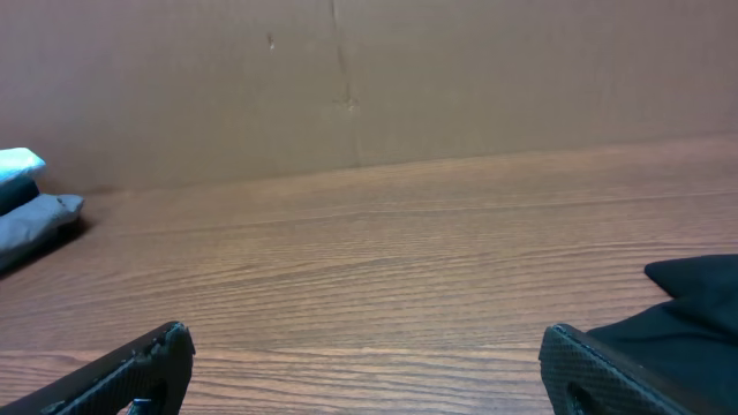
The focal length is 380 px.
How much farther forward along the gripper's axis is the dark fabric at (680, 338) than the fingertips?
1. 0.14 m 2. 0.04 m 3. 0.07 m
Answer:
1. 0.14 m
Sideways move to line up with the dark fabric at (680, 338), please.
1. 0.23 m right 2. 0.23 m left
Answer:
1. 0.23 m right
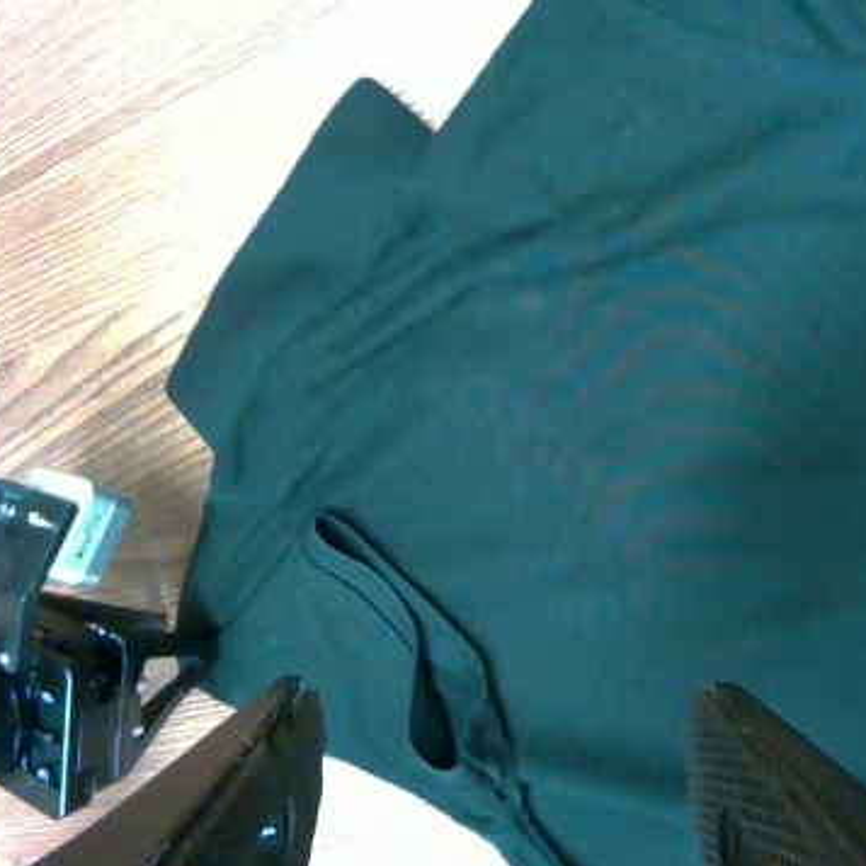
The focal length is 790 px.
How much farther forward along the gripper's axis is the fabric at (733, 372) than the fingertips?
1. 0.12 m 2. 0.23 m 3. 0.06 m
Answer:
2. 0.23 m
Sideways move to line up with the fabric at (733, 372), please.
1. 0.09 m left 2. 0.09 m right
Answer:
2. 0.09 m right
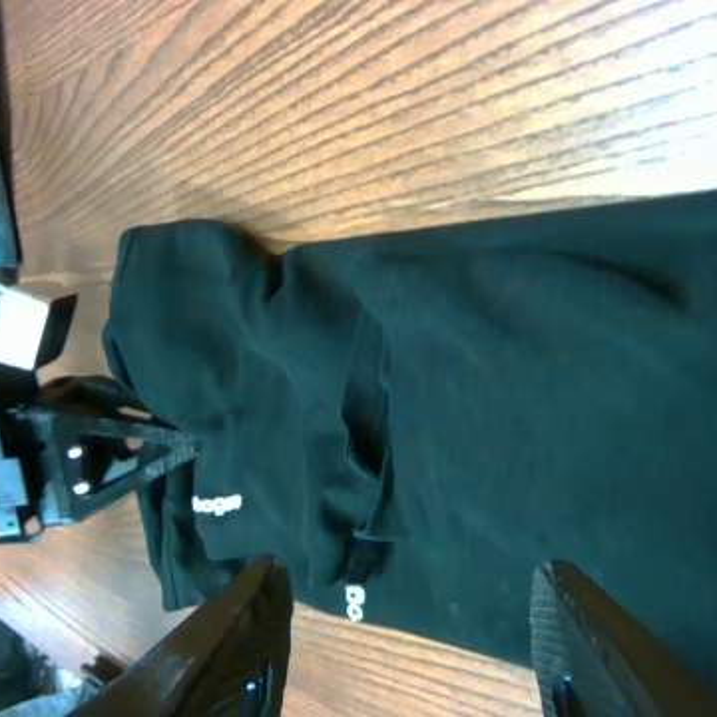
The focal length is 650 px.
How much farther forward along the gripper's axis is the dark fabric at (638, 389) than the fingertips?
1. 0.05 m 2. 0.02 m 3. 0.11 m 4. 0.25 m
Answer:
3. 0.11 m
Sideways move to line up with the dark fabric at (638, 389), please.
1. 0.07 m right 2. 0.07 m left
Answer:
1. 0.07 m right
